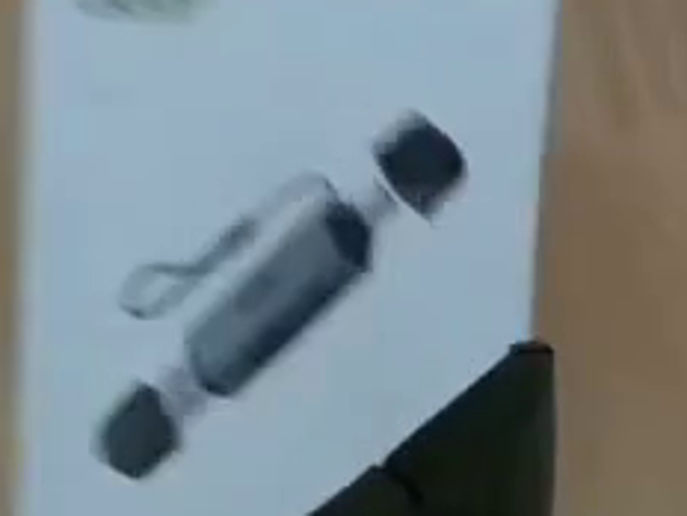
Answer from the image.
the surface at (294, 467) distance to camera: 175 millimeters
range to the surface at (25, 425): 185 millimeters
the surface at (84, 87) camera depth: 178 millimeters
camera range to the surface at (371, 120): 167 millimeters
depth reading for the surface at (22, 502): 187 millimeters
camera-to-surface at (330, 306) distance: 172 millimeters
